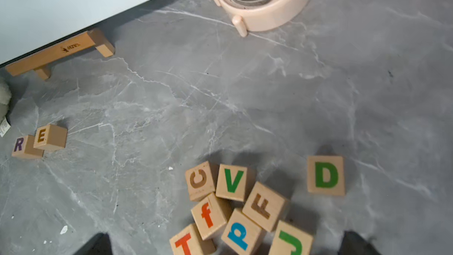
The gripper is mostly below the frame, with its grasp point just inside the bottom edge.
- whats the distance gripper tips -> the wooden stand seen at (x=93, y=38)
a. 26.3 inches
b. 14.5 inches
c. 8.0 inches
- b
